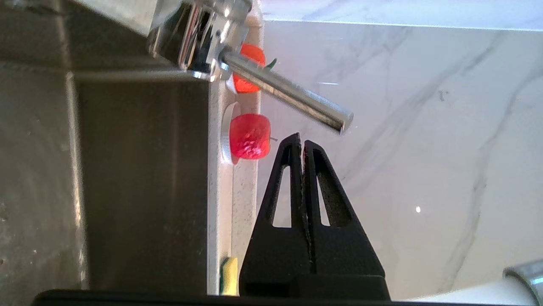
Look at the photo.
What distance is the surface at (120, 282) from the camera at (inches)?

17.7

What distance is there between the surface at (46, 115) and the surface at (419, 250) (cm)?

68.3

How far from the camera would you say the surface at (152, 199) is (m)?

0.432

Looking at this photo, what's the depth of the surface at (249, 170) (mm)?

553

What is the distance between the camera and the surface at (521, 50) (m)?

0.515

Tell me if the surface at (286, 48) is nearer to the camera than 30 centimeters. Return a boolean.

false

